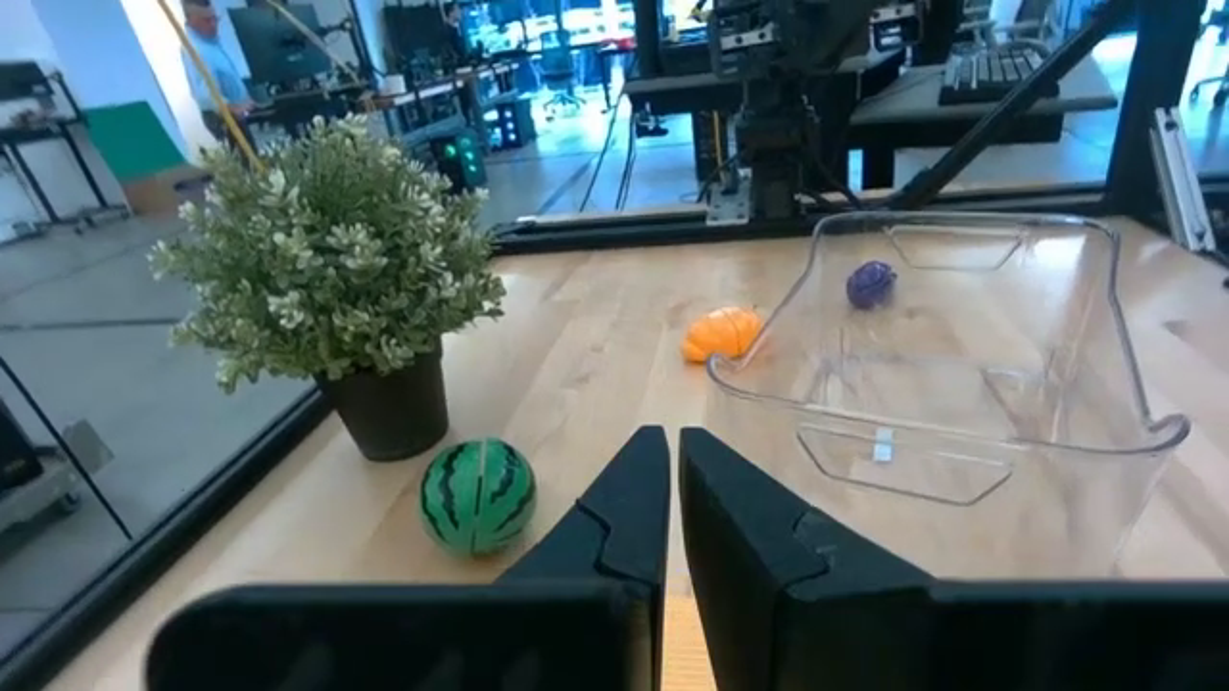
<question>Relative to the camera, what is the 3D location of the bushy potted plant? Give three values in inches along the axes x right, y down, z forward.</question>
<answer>[-6.2, -2.1, 13.4]</answer>
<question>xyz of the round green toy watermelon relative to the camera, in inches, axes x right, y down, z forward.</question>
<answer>[-2.8, 2.8, 12.4]</answer>
